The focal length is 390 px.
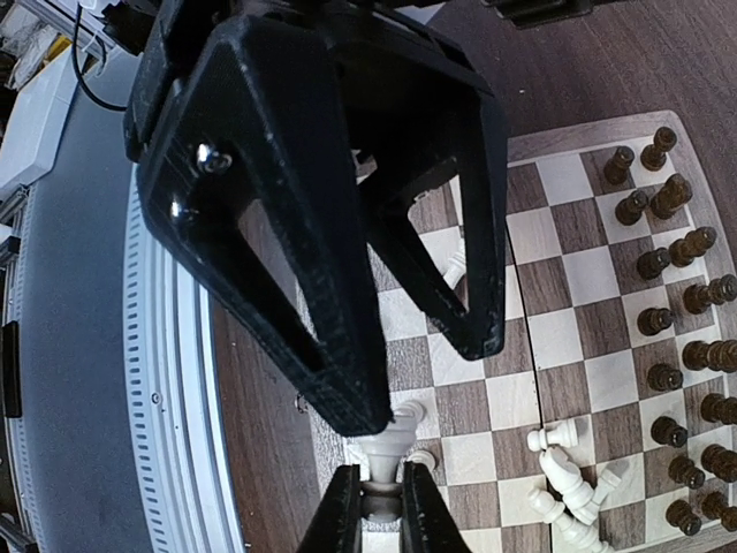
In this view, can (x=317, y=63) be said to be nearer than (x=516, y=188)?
Yes

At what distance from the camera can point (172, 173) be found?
0.251ft

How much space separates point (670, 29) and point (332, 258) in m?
0.374

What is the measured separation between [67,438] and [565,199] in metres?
0.583

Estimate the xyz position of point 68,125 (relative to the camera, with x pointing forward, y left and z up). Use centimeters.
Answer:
(50.9, 53.9, 26.2)

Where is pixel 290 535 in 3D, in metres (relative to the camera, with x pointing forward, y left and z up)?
(0.252, 0.064, -0.202)

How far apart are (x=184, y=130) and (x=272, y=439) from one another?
25.9cm

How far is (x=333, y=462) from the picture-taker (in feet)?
0.752

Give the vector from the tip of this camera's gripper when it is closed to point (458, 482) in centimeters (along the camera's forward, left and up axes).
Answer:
(10.9, -4.8, -6.6)

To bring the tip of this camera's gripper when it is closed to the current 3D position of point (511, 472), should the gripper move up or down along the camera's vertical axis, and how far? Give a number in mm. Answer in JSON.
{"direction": "down", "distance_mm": 58}

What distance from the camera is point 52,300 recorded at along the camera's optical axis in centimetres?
41.5

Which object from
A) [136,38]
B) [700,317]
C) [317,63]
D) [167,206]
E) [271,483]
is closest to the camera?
[317,63]

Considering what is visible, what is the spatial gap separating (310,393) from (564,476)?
0.163 m

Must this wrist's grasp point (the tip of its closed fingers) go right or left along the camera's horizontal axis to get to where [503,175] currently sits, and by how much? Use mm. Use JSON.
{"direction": "right", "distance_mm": 37}

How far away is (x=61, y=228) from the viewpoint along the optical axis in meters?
0.438

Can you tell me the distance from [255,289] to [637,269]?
0.675 ft

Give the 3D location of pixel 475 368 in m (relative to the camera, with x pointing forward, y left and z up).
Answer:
(0.212, -0.057, -0.053)

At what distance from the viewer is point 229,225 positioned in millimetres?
93

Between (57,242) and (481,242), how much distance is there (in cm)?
59.2

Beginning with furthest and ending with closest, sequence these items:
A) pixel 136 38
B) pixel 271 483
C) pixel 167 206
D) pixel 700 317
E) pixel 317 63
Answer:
pixel 136 38
pixel 271 483
pixel 700 317
pixel 167 206
pixel 317 63

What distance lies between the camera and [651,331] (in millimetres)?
175

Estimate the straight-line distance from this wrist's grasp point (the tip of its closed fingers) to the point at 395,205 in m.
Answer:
0.090

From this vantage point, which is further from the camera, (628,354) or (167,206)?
(628,354)

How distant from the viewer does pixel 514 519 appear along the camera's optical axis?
18.5 cm

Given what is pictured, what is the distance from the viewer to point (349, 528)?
0.066 metres

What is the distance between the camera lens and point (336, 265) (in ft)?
0.213

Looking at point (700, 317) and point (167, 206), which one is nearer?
point (167, 206)
